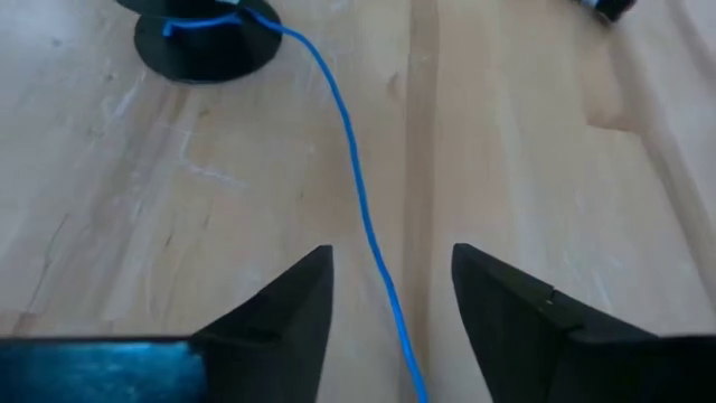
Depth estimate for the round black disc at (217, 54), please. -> 6.0 inches.
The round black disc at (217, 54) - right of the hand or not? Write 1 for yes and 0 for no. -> 0
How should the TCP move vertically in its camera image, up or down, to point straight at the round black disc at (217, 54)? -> Up.
